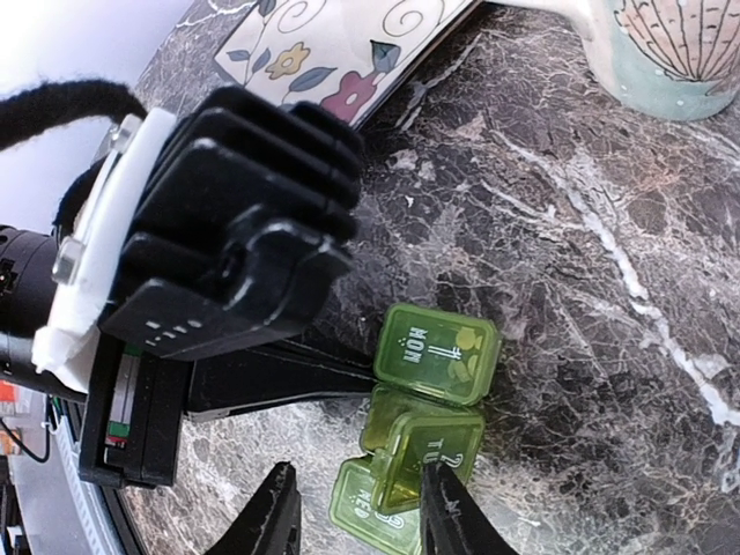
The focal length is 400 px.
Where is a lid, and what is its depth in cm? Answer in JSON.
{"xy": [437, 353], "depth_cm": 12.7}
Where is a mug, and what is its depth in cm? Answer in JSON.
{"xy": [664, 57], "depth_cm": 8.6}
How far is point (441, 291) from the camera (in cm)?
15.7
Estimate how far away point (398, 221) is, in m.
0.175
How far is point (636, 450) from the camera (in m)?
0.103
